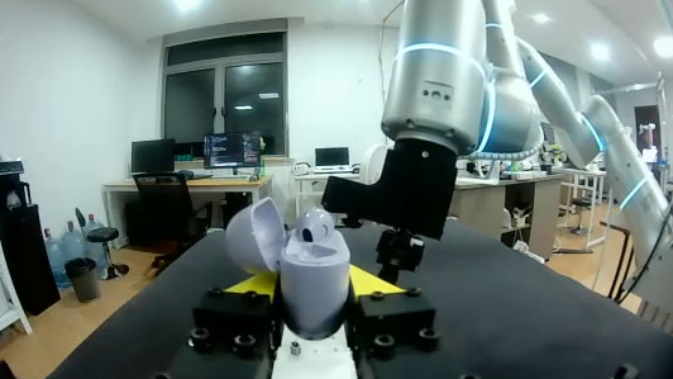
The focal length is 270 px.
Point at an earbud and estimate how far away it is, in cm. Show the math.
Location: (316, 223)
Endpoints: (300, 235), (331, 215)
Size in the image = sqrt((331 - 300)^2 + (235 - 215)^2) = 37 px
Actual size ≈ 1.5 cm
Depth = focal length * actual size / size in the image = 270 * 1.5 / 37 = 10.9 cm
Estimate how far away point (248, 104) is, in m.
2.966
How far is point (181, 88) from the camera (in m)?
2.956
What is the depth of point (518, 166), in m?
1.448
